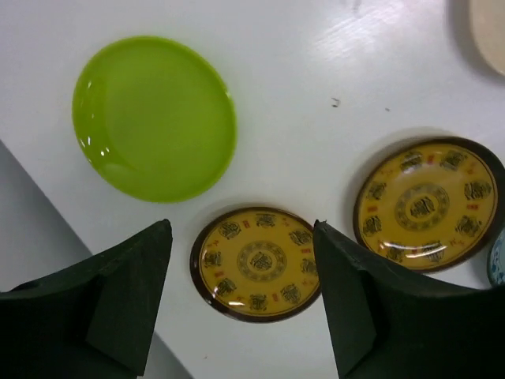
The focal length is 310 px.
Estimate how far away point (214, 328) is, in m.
0.389
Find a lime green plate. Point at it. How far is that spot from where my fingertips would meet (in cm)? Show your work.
Where the fingertips would meet: at (241, 228), depth ≈ 14.9 cm
Lime green plate: at (153, 114), depth ≈ 28.7 cm
Ahead = object depth − fingertip depth = 28.7 − 14.9 = 13.8 cm
Right of the fingertips ≈ -8.8 cm
Down from the fingertips ≈ -8.9 cm
Distance = √(ahead² + right² + down²) = √(13.8² + (-8.8)² + (-8.9)²) = 18.6 cm
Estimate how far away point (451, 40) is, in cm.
26.2
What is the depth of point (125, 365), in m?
0.098
